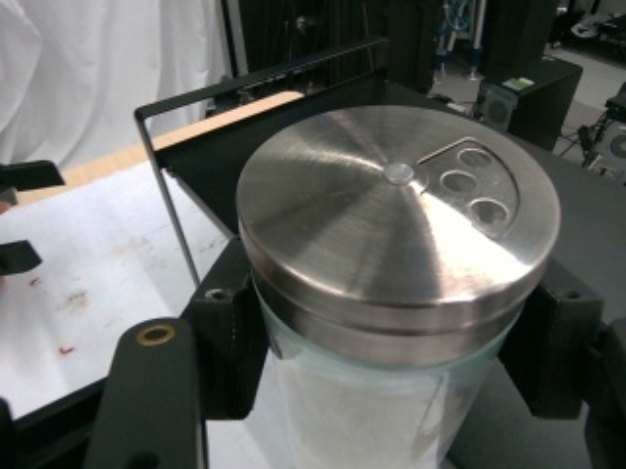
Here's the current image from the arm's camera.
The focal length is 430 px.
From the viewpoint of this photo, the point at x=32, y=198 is 52cm away.
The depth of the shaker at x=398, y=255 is 6cm.
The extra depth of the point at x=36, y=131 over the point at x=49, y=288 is 116cm.
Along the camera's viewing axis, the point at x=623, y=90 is 134cm out.
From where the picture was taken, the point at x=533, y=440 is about 14cm away.
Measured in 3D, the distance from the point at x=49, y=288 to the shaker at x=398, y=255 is 43cm.
